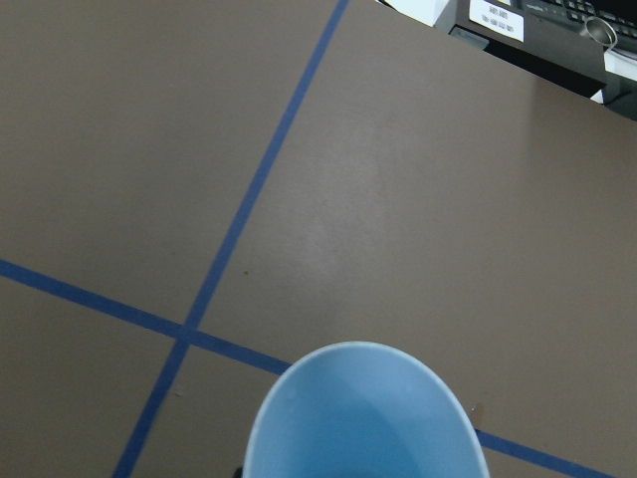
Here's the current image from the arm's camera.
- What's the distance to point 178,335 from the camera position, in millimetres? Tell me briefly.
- The depth at point 178,335 is 317mm.
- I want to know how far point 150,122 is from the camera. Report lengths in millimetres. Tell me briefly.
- The picture puts point 150,122 at a depth of 375mm.
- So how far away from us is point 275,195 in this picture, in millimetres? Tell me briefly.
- The depth at point 275,195 is 377mm.
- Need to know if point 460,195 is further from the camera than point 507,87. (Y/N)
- N
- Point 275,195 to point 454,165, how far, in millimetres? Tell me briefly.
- As the crow flies, point 275,195 to point 454,165 is 179mm.
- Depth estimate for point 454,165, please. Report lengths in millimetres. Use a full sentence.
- Relative to the camera, point 454,165 sits at a depth of 438mm.
